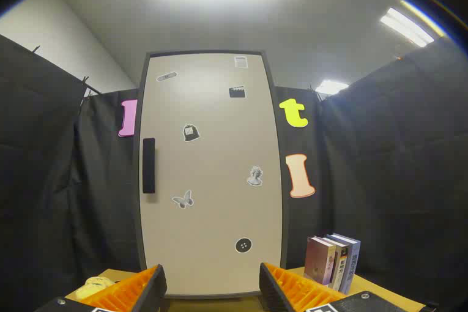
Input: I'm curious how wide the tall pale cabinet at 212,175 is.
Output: around 33.8 cm
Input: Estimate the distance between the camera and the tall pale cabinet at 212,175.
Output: around 46.1 cm
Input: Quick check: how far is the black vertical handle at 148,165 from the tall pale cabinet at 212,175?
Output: around 15.1 cm
